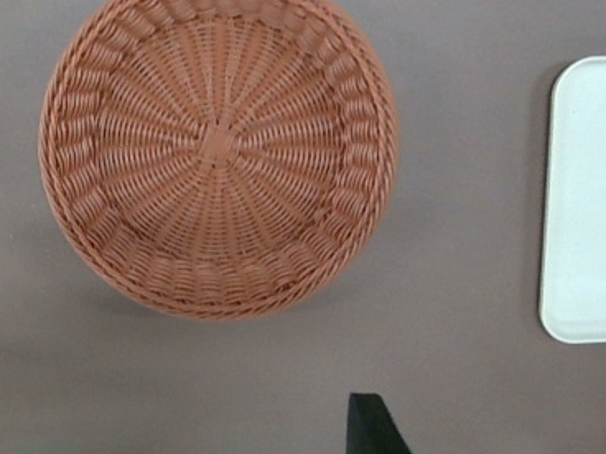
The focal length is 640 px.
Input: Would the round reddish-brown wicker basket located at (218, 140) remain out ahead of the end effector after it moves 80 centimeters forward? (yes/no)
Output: no
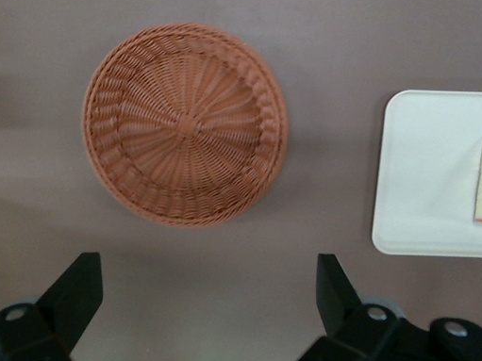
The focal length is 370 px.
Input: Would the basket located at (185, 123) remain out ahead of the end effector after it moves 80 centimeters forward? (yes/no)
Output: no
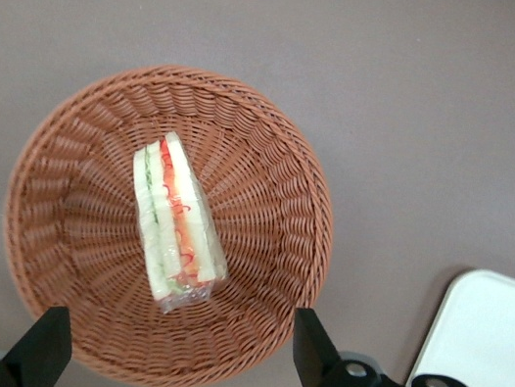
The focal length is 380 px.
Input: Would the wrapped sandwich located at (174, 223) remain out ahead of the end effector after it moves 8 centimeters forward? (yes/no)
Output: yes
